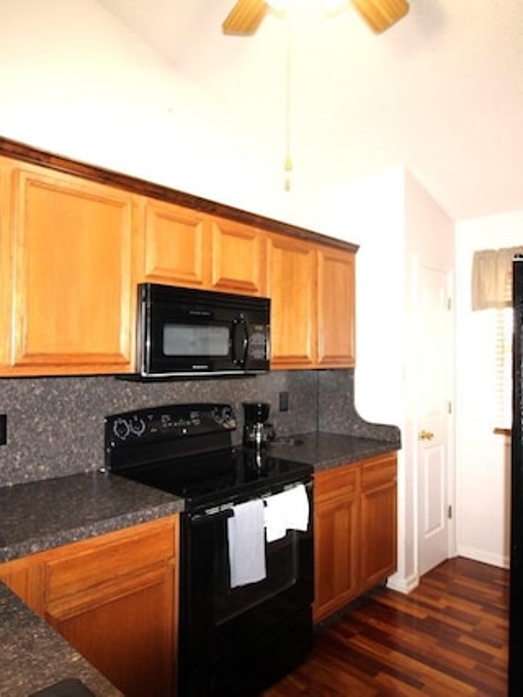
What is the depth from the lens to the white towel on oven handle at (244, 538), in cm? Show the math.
Edge pixels: (245, 502), (248, 585)
Real size across the view ≈ 34.7 cm
Size in the image = √((248 - 245)² + (585 - 502)²) = 83 px
Focal length ≈ 450 px
Distance from the camera = focal length × real size / size in the image = 450 × 34.7 / 83 = 188.1 cm
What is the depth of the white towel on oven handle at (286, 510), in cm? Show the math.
Edge pixels: (305, 485), (267, 542)
Real size across the view ≈ 31.3 cm
Size in the image = √((305 - 267)² + (542 - 485)²) = 69 px
Distance from the camera = focal length × real size / size in the image = 450 × 31.3 / 69 = 204.1 cm
